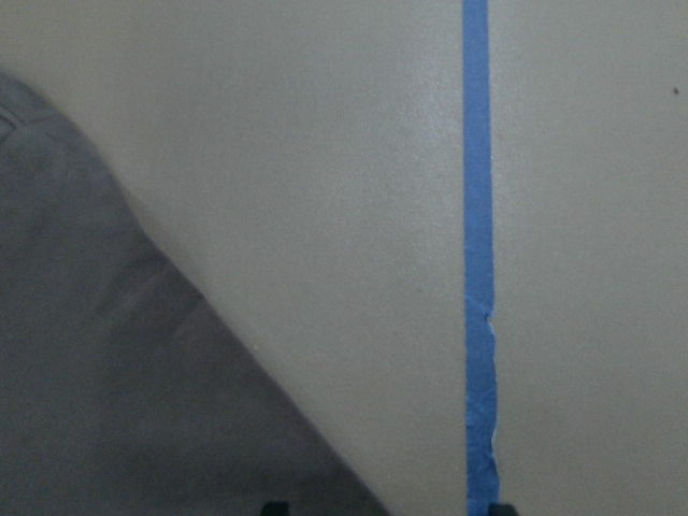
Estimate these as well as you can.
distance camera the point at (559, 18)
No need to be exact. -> 20 cm
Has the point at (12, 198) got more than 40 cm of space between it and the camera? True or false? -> false
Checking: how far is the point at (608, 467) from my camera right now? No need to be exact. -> 16 cm
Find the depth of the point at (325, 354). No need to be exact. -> 17 cm
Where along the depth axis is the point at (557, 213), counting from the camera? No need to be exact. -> 18 cm
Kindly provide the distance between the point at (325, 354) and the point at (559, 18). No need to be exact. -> 16 cm
